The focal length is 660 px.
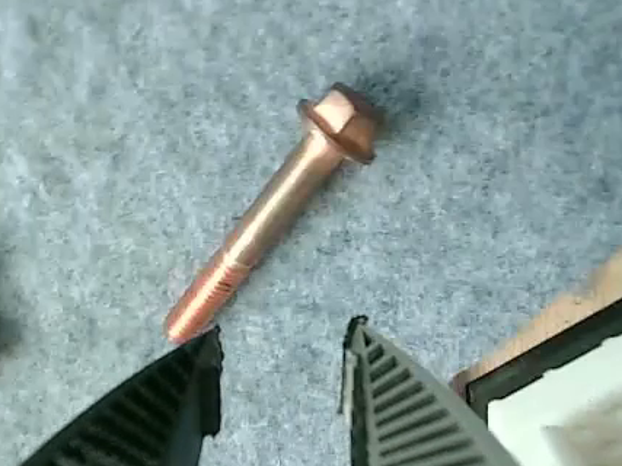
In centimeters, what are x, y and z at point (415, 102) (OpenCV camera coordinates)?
(2.4, -2.9, 15.1)

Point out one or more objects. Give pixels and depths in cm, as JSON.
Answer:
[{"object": "copper bolt", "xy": [268, 217], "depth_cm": 15.0}]

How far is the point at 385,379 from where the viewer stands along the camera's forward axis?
0.108m

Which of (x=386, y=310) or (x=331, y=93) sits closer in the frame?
(x=331, y=93)

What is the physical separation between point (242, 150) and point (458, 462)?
3.56 inches

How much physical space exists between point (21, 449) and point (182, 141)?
10.6 cm

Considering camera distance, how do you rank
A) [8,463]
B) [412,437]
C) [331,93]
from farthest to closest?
1. [8,463]
2. [331,93]
3. [412,437]

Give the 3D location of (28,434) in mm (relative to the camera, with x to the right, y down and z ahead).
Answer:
(-82, 59, 185)

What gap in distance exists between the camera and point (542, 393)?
164mm

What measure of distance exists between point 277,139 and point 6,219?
0.073m

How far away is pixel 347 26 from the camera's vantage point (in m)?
0.146

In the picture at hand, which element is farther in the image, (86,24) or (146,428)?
(86,24)

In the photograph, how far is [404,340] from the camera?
6.71 inches

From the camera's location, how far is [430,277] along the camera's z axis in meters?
0.165

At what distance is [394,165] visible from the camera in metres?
0.156

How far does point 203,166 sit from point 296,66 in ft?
0.106

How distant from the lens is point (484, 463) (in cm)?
8.9

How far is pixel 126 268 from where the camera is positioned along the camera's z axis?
16.7 centimetres
